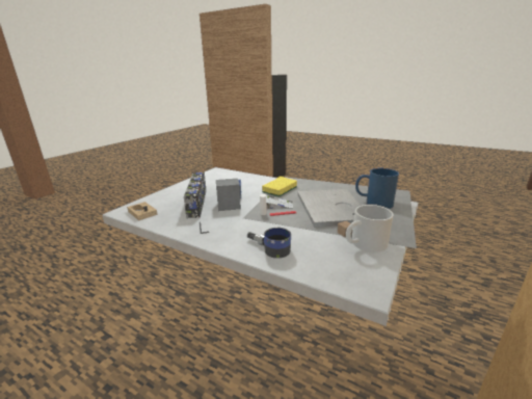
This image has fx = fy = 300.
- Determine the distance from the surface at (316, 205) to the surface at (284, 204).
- approx. 95 millimeters
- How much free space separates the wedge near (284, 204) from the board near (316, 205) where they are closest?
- approx. 25 millimeters
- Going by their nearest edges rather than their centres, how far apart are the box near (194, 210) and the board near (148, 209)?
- approx. 85 millimeters
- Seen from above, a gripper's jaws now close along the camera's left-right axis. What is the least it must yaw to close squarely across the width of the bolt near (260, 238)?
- approx. 52°
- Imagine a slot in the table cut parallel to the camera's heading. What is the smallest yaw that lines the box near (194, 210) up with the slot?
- approx. 6°
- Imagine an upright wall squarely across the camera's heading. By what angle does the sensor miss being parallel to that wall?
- approx. 23°
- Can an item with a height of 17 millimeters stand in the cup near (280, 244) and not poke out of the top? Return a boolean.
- true
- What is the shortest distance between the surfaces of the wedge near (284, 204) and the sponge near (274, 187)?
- approx. 32 millimeters
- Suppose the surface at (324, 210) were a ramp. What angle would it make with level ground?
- approx. 0°
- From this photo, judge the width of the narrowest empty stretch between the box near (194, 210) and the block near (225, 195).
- approx. 42 millimeters
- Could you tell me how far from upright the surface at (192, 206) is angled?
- approx. 0°
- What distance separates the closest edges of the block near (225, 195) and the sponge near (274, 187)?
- approx. 98 millimeters
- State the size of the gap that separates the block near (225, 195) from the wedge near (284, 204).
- approx. 67 millimeters
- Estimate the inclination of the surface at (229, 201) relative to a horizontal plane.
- approx. 90°
